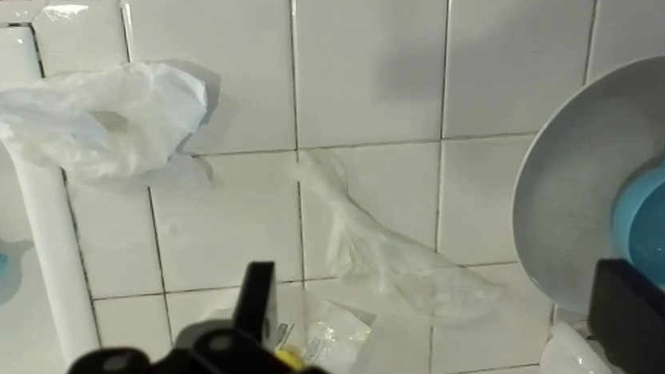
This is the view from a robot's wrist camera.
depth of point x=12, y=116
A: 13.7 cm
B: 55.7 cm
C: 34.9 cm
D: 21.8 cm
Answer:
C
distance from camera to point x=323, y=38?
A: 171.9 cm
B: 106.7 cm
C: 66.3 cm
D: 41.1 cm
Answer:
D
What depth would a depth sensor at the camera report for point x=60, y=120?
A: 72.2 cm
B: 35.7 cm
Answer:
B
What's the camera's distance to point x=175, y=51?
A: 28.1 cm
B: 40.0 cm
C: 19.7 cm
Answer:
B
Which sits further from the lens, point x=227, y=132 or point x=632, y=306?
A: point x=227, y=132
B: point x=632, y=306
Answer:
A
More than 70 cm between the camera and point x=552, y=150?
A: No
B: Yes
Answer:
A
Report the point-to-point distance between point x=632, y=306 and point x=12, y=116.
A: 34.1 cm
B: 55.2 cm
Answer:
A
